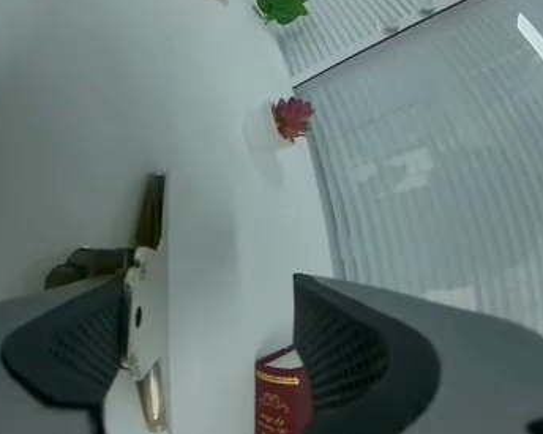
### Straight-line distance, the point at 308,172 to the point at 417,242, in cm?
24.4 cm.

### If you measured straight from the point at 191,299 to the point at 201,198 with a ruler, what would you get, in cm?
8.5 cm.

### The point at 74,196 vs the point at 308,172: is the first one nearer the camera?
Yes.

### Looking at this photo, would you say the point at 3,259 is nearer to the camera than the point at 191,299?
Yes.

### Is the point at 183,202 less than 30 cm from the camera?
Yes.

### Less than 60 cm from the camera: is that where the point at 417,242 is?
Yes.

